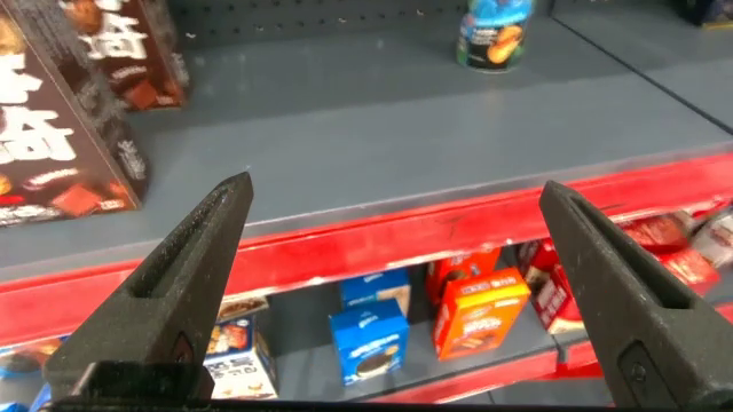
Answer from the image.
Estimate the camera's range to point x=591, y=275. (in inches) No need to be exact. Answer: 4
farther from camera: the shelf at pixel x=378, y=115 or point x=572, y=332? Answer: point x=572, y=332
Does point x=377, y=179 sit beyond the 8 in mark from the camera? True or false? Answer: True.
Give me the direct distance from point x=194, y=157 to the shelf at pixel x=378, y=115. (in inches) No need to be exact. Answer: 6
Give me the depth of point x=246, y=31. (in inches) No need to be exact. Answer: 17
